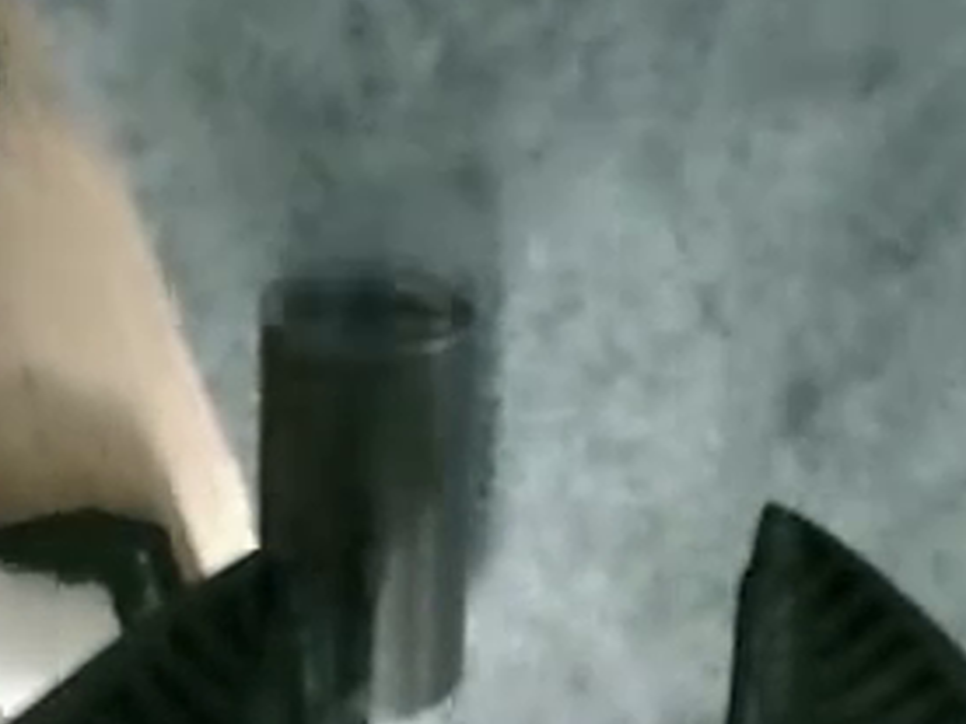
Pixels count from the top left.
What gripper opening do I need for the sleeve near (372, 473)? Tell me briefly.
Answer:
Something like 1.9 centimeters.
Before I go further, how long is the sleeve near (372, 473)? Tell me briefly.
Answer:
3.9 centimeters end to end.
